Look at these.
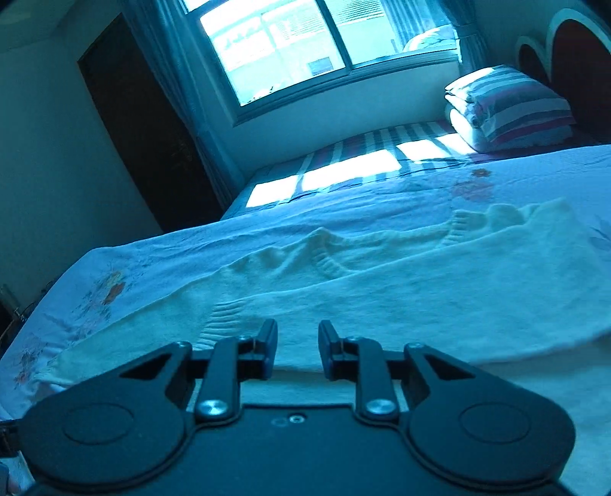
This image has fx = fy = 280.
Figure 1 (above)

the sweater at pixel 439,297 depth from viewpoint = 0.19m
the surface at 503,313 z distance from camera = 0.15m
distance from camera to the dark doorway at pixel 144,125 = 1.93m
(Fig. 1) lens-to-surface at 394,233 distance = 0.27m
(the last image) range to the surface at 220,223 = 0.50m
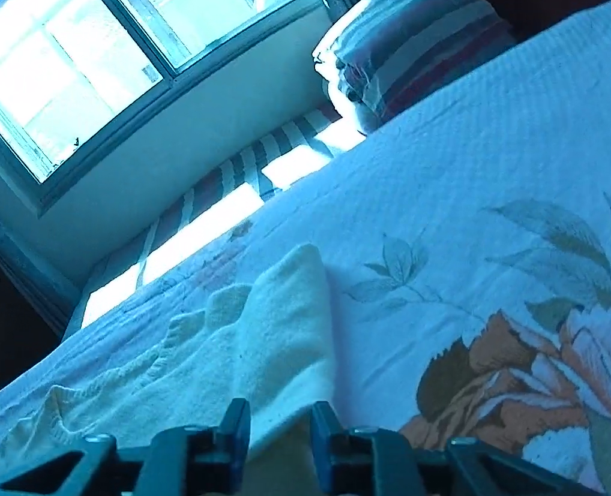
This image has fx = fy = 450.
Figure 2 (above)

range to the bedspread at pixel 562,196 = 0.21m
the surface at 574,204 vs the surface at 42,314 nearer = the surface at 574,204
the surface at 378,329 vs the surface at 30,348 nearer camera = the surface at 378,329
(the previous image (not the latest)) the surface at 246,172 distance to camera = 2.01m
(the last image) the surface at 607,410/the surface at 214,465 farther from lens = the surface at 607,410
